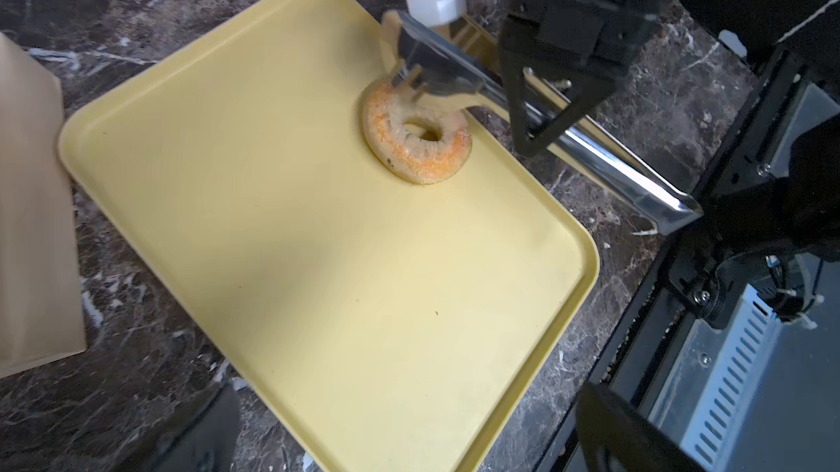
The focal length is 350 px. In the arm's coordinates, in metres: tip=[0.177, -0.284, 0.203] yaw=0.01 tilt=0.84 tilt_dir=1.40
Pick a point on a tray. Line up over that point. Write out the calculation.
Tray: at (388, 299)
Going straight down, the gripper lands at: (360, 363)
Gap right in the image ≈ 0.020 m
Gap up in the image ≈ 0.044 m
Image right, in the arm's axes = (cos(yaw), sin(yaw)) = (cos(0.01), sin(0.01)) = (1.000, 0.010)
Image up, in the arm's axes = (-sin(yaw), cos(yaw)) = (-0.010, 1.000)
Move = gap right × image right + gap up × image up = 0.020 × (1.000, 0.010) + 0.044 × (-0.010, 1.000) = (0.020, 0.044) m
New position = tip + move = (0.177, -0.284) + (0.020, 0.044) = (0.197, -0.240) m
Distance to move = √(0.020² + 0.044²) = 0.048 m
Already lined up (within 0.02 m)? 0.048 ≥ 0.02, so no
